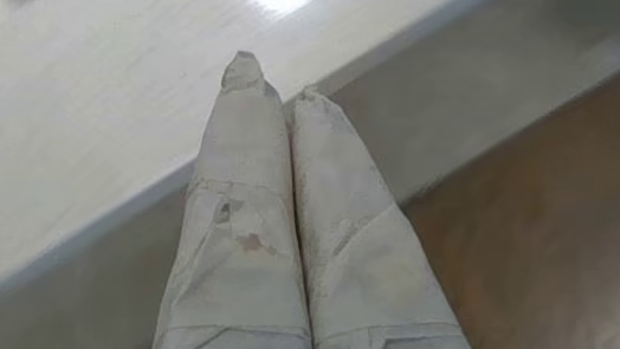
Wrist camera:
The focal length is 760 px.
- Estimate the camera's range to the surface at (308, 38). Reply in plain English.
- 381mm from the camera.
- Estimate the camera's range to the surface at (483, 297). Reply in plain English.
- 1202mm from the camera.
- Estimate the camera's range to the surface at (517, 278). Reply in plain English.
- 1203mm from the camera.
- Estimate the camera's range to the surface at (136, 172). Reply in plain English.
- 386mm from the camera.
